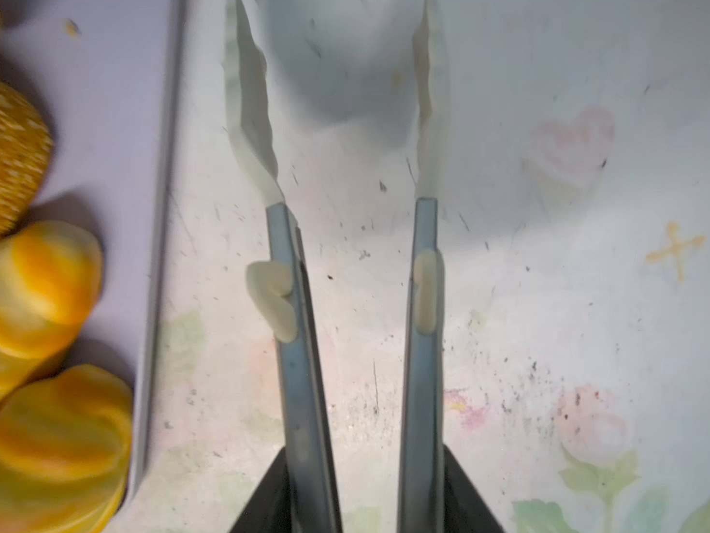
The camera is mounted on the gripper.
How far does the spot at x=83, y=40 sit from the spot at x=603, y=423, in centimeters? My estimate is 30.9 centimeters.
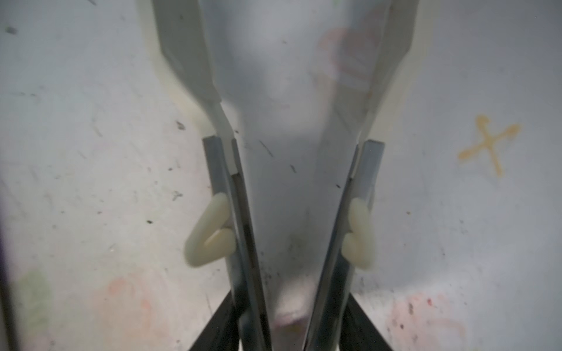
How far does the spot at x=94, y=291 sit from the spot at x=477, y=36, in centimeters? My estimate is 21.9 centimeters.
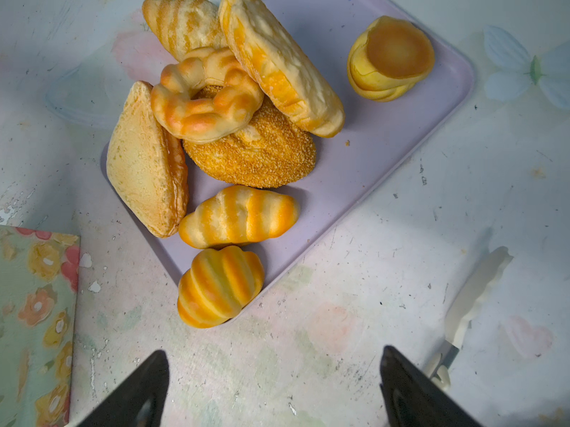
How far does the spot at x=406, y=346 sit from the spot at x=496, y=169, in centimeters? My estimate is 19.0 centimeters.
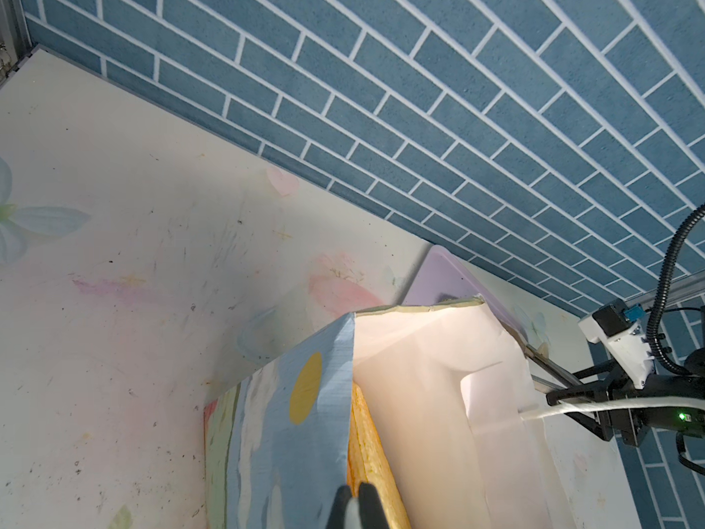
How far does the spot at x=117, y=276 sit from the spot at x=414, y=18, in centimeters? My estimate is 42.2 centimeters.
